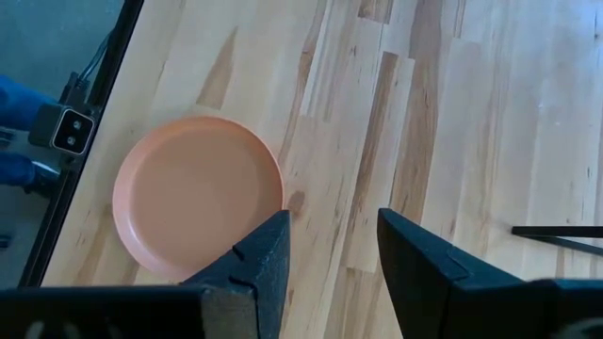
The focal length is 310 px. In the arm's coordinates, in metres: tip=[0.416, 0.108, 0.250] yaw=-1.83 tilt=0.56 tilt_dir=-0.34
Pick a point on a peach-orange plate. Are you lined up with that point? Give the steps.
Peach-orange plate: at (198, 189)
Spot straight below the gripper: (304, 228)
Gap right in the image ≈ -0.126 m
Gap up in the image ≈ 0.043 m
Image right, in the arm's axes = (cos(yaw), sin(yaw)) = (cos(-1.83), sin(-1.83)) = (-0.256, -0.967)
Image up, in the arm's axes = (-sin(yaw), cos(yaw)) = (0.967, -0.256)
Move = gap right · image right + gap up · image up = -0.126 · (-0.256, -0.967) + 0.043 · (0.967, -0.256) = (0.074, 0.111) m
New position = tip + move = (0.416, 0.108) + (0.074, 0.111) = (0.490, 0.219) m
Distance to move = √(0.074² + 0.111²) = 0.133 m
Lined up (within 0.02 m)? 0.133 ≥ 0.02, so no
